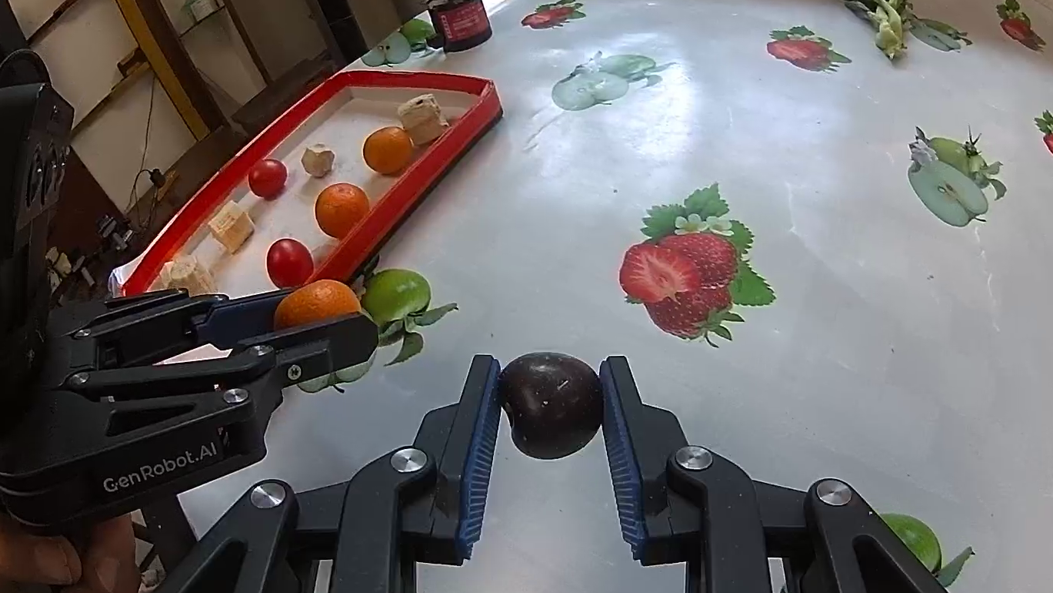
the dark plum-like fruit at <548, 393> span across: 1 inch.
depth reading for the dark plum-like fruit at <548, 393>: 4 inches.
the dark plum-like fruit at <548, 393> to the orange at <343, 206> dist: 8 inches.
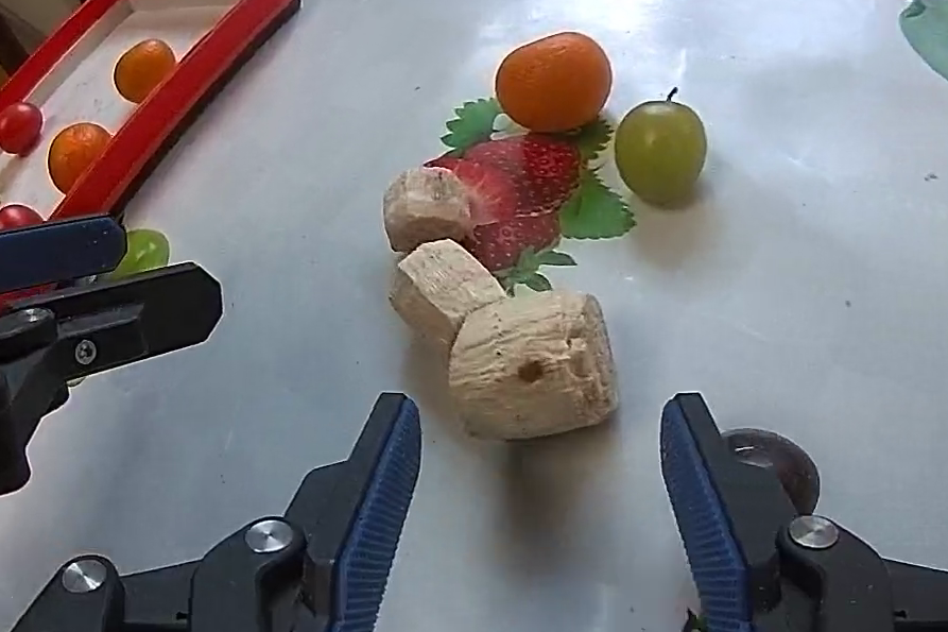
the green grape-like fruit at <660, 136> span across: 1 inch.
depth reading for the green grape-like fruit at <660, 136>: 7 inches.
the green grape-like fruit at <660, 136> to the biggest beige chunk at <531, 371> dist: 3 inches.
